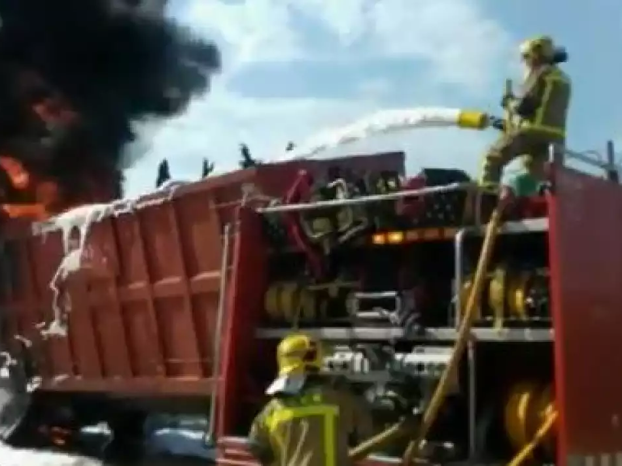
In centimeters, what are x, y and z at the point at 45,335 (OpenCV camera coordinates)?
(-261, 101, 1170)

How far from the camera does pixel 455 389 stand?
6240 mm

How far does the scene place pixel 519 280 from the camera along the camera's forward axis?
243 inches

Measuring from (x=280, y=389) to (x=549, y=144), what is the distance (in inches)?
93.0

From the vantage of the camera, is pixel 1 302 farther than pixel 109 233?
Yes

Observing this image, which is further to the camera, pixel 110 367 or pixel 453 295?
pixel 110 367

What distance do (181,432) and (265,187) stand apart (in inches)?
204

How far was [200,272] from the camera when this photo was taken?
355 inches

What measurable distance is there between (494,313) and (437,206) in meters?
0.72

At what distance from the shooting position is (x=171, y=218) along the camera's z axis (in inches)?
371

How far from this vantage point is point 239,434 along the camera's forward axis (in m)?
7.51

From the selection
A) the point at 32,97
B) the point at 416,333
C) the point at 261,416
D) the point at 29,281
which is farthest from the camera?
the point at 32,97

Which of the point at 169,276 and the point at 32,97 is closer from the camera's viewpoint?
the point at 169,276

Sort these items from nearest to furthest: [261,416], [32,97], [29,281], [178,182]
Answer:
[261,416] → [178,182] → [29,281] → [32,97]

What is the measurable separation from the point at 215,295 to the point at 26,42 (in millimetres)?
8829

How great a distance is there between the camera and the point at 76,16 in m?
17.0

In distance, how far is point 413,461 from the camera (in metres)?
6.29

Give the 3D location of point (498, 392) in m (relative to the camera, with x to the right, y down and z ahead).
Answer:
(1.02, 0.86, 6.52)

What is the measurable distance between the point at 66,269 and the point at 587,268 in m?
6.02

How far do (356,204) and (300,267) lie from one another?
3.23 feet

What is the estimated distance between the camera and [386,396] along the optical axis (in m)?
6.56

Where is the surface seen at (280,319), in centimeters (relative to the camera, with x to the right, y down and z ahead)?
(-20, 55, 765)

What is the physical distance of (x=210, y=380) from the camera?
354 inches
